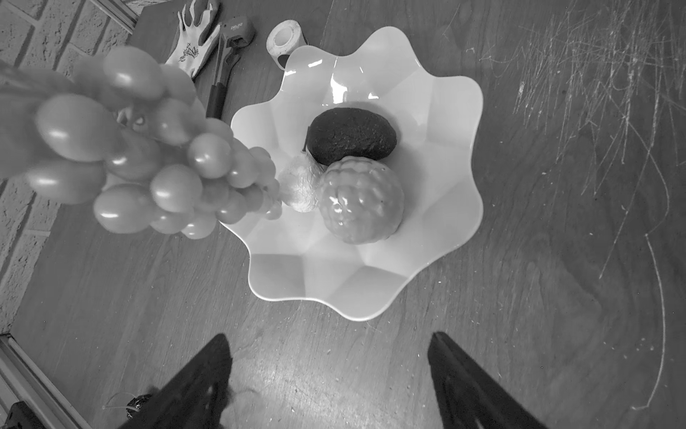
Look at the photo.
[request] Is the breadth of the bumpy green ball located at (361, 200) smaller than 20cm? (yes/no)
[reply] yes
